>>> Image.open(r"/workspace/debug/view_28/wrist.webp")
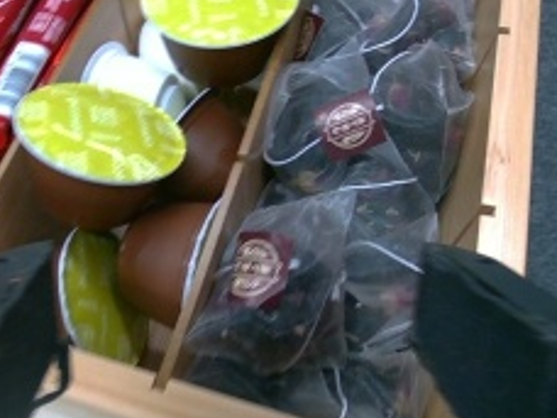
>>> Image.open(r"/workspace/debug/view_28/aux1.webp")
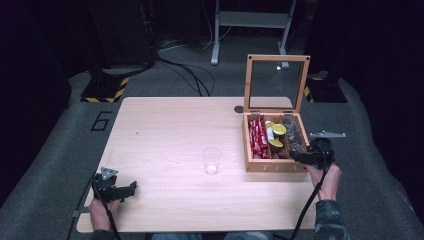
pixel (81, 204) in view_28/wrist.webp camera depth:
15 centimeters
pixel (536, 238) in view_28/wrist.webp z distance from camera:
98 centimeters
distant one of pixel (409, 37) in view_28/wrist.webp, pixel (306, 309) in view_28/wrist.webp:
pixel (409, 37) in view_28/wrist.webp
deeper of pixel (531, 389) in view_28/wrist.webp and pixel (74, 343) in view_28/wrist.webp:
pixel (74, 343) in view_28/wrist.webp
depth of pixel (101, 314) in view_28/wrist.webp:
17 centimeters
